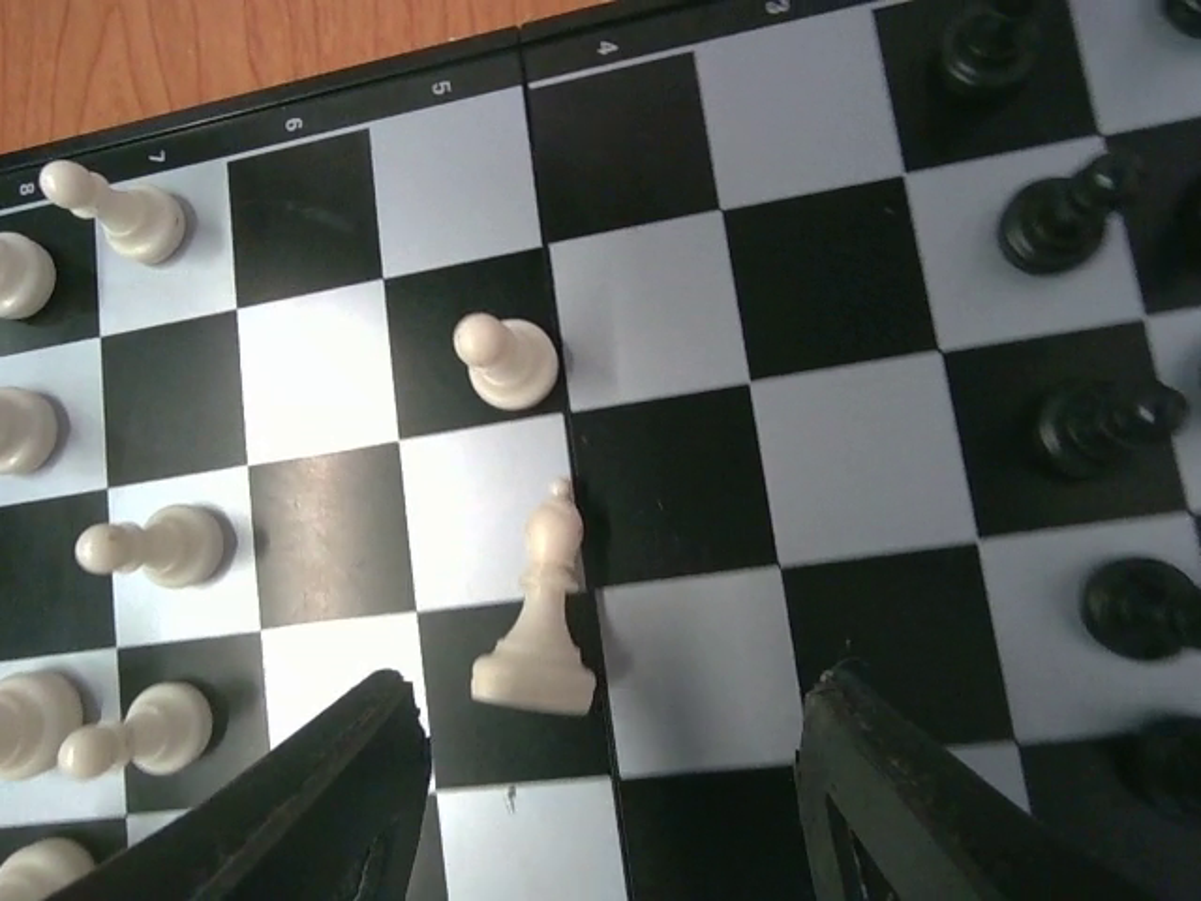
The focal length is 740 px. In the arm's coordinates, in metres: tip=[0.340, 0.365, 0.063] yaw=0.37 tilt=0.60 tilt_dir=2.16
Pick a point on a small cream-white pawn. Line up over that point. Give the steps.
Small cream-white pawn: at (535, 671)
Going straight down, the gripper lands at: (636, 671)
Offset right in the picture ≈ -0.014 m
Offset up in the picture ≈ 0.001 m
Picture right, in the arm's axes = (cos(yaw), sin(yaw)) = (cos(0.37), sin(0.37)) = (0.932, 0.362)
Picture up, in the arm's axes = (-sin(yaw), cos(yaw)) = (-0.362, 0.932)
Move = offset right × picture right + offset up × picture up = -0.014 × (0.932, 0.362) + 0.001 × (-0.362, 0.932) = (-0.013, -0.004) m
Target = tip + move = (0.340, 0.365) + (-0.013, -0.004) = (0.327, 0.361) m
Distance to move = √((-0.013)² + (-0.004)²) = 0.014 m
Lined up already (within 0.02 m)? 0.014 < 0.02, so yes
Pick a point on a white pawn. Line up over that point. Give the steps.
White pawn: at (143, 224)
Going straight down, the gripper lands at: (636, 671)
Offset right in the picture ≈ -0.098 m
Offset up in the picture ≈ 0.083 m
Picture right, in the arm's axes = (cos(yaw), sin(yaw)) = (cos(0.37), sin(0.37)) = (0.932, 0.362)
Picture up, in the arm's axes = (-sin(yaw), cos(yaw)) = (-0.362, 0.932)
Move = offset right × picture right + offset up × picture up = -0.098 × (0.932, 0.362) + 0.083 × (-0.362, 0.932) = (-0.121, 0.042) m
Target = tip + move = (0.340, 0.365) + (-0.121, 0.042) = (0.219, 0.407) m
Distance to move = √((-0.121)² + 0.042²) = 0.128 m
Lined up already (within 0.02 m)? 0.128 ≥ 0.02, so no
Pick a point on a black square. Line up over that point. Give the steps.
Black square: at (306, 229)
Going straight down, the gripper lands at: (636, 671)
Offset right in the picture ≈ -0.066 m
Offset up in the picture ≈ 0.082 m
Picture right, in the arm's axes = (cos(yaw), sin(yaw)) = (cos(0.37), sin(0.37)) = (0.932, 0.362)
Picture up, in the arm's axes = (-sin(yaw), cos(yaw)) = (-0.362, 0.932)
Move = offset right × picture right + offset up × picture up = -0.066 × (0.932, 0.362) + 0.082 × (-0.362, 0.932) = (-0.091, 0.053) m
Target = tip + move = (0.340, 0.365) + (-0.091, 0.053) = (0.249, 0.418) m
Distance to move = √((-0.091)² + 0.053²) = 0.105 m
Lined up already (within 0.02 m)? 0.105 ≥ 0.02, so no
